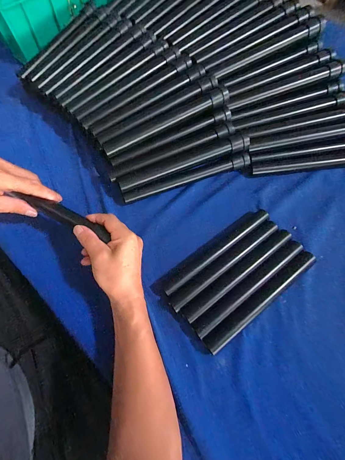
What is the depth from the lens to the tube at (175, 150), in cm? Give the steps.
Edges: (111, 173), (231, 125)
Real span across the view ≈ 23.7 cm
Apparent span = √((231 - 111)² + (173 - 125)²) = 129 px
Focal length ≈ 240 px
Distance = focal length · real span / apparent span = 240 · 23.7 / 129 = 44.1 cm
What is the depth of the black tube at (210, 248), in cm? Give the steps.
Edges: (163, 289), (263, 211)
Real span across the view ≈ 21.3 cm
Apparent span = √((263 - 163)² + (289 - 211)²) = 127 px
Distance = focal length · real span / apparent span = 240 · 21.3 / 127 = 40.3 cm
